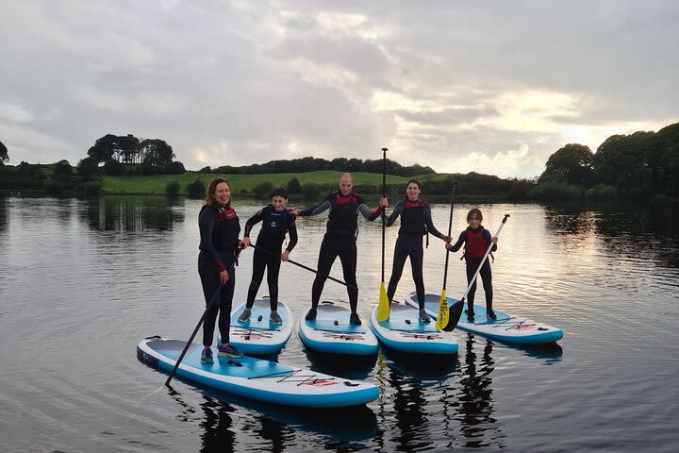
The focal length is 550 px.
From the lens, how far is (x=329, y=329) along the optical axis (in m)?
10.5

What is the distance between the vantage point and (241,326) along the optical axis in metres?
10.6

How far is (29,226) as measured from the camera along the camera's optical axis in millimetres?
34000

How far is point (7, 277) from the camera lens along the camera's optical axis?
17.0 metres

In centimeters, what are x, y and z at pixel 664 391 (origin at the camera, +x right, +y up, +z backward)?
(487, -247, -830)

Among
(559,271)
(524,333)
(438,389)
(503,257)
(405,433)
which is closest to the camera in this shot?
(405,433)

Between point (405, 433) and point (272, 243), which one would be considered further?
point (272, 243)

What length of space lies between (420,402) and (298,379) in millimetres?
1762

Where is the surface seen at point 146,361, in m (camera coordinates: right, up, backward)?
(-3.23, -2.26, -9.27)

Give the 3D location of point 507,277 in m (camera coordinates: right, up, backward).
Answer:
(5.67, -1.73, -18.66)

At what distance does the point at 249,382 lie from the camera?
304 inches

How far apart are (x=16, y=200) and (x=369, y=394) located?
251ft

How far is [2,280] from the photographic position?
1655 centimetres

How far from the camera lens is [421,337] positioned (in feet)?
33.0

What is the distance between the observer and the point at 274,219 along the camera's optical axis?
35.7 feet

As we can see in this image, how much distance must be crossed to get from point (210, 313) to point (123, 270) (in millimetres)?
11911

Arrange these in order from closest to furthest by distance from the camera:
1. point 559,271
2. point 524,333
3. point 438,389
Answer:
point 438,389 → point 524,333 → point 559,271

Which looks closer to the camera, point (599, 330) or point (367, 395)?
point (367, 395)

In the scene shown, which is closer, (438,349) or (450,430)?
(450,430)

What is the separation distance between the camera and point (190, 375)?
27.6ft

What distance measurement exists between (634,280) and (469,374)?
1162cm

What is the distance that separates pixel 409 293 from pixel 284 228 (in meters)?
6.27

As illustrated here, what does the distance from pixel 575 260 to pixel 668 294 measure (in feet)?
23.8
